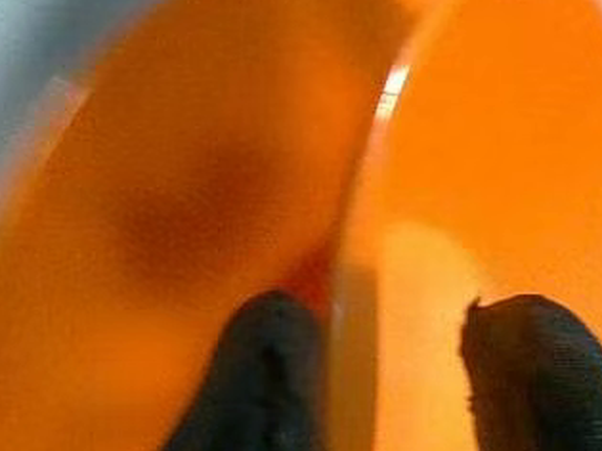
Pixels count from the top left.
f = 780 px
Operator: point (186, 436) further than 46 mm from cam
Answer yes or no.
Robot: yes
Operator: Which one is farther, camera-wise: point (555, 375) or point (425, 243)?
Robot: point (425, 243)
Operator: Q: distance between point (587, 44) and point (4, 83)?
Robot: 133 mm
Operator: Please identify which of point (4, 83) and point (587, 44) is nearest the camera.
Robot: point (4, 83)
Operator: Give me the difference in range between point (440, 274) and point (69, 121), the first being farther.
Robot: 53 mm
Operator: How far is it from point (186, 436) over to point (425, 243)?
Robot: 127 mm
Operator: how far apart point (555, 375) and point (69, 121)
Robot: 98 mm
